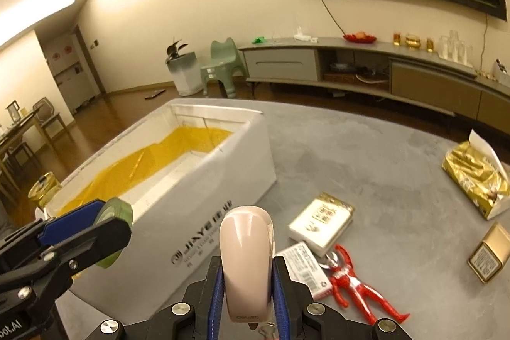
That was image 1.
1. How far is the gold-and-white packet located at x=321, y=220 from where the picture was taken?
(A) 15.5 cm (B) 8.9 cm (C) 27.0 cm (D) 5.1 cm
C
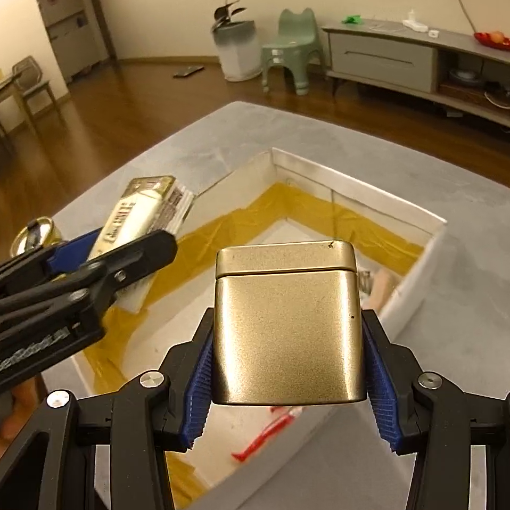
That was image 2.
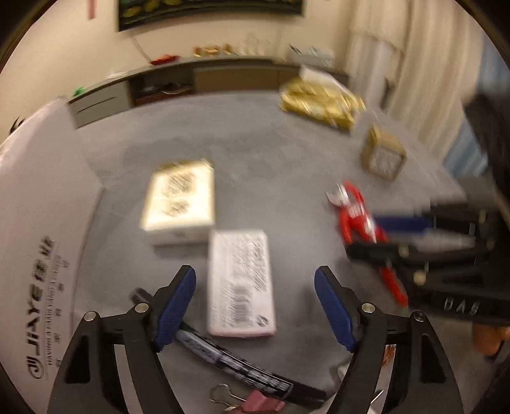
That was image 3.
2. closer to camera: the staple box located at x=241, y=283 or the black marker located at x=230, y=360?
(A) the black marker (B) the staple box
A
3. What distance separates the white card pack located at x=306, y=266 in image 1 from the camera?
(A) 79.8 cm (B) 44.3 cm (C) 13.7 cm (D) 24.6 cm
D
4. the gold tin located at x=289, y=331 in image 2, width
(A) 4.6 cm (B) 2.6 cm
A
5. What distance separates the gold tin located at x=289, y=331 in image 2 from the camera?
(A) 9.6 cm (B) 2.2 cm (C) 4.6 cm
A
